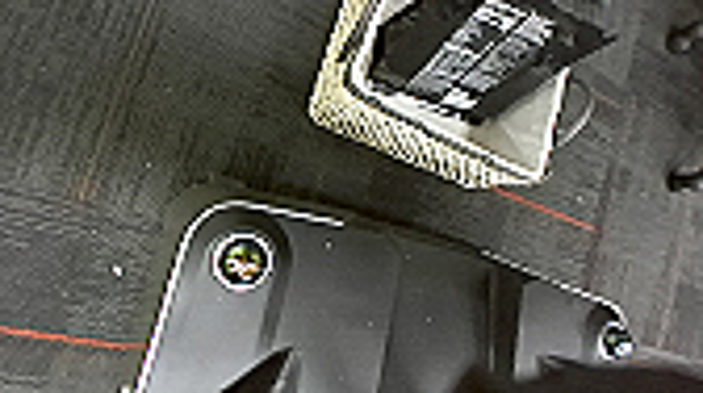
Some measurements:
lens-to-spot at (692, 160) distance: 1.09 metres
real distance the spot at (449, 336) to the spot at (692, 160): 1.11 metres
estimated 3D distance, the spot at (663, 181) to the spot at (257, 144): 1.11 metres
the spot at (663, 181) depth (from camera): 1.04 metres
